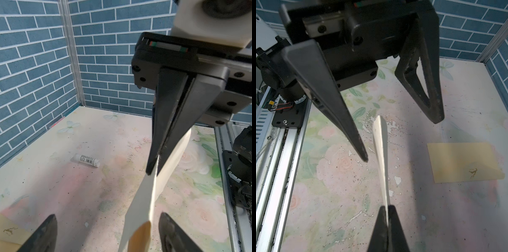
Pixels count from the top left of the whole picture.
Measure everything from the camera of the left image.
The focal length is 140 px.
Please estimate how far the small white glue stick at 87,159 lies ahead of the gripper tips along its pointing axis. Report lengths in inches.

14 inches

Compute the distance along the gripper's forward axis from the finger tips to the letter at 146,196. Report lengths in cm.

2 centimeters

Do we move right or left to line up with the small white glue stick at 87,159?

left

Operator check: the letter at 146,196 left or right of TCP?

right

